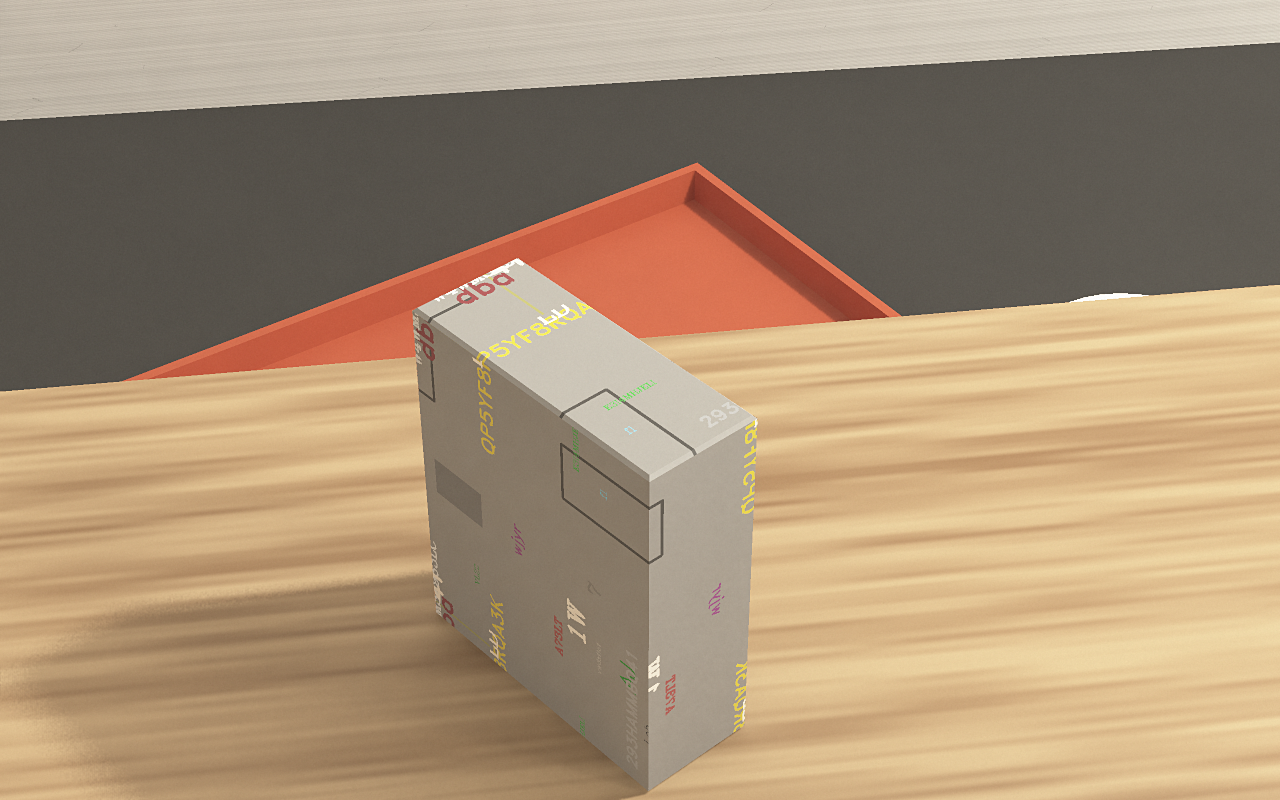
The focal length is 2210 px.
In terms of distance to the camera, which is greater: the point at (973, 642) or the box at (588, 516)? Answer in a sentence. Of the point at (973, 642) and the box at (588, 516), the more distant from the viewpoint is the point at (973, 642).
In terms of distance to the camera, which is greater: the point at (678, 279) or the point at (794, 763)? Answer in a sentence. Of the point at (678, 279) and the point at (794, 763), the more distant from the viewpoint is the point at (678, 279).
In terms of distance to the camera, which is greater: the point at (804, 134) or the point at (924, 433)? Answer in a sentence. Of the point at (804, 134) and the point at (924, 433), the more distant from the viewpoint is the point at (804, 134).
What is the distance between the box at (588, 516) and the point at (794, 763), measured point to point? Answer in a sentence. A string stretched from the box at (588, 516) to the point at (794, 763) would measure 8 centimeters.
Please report the distance between the lens and the point at (803, 160). Answer in a sentence. The estimated depth of the point at (803, 160) from the camera is 112 centimeters.
So how far away from us is the point at (722, 260) in this picture? Answer in a sentence. By my estimate, the point at (722, 260) is 105 centimeters from the camera.
how far the point at (973, 642) from the point at (722, 260)
Answer in a sentence. From the point at (973, 642) to the point at (722, 260) it is 56 centimeters.
Any idea how far the point at (804, 134) is from the point at (678, 279)? Answer in a sentence. The actual distance between the point at (804, 134) and the point at (678, 279) is close to 15 centimeters.
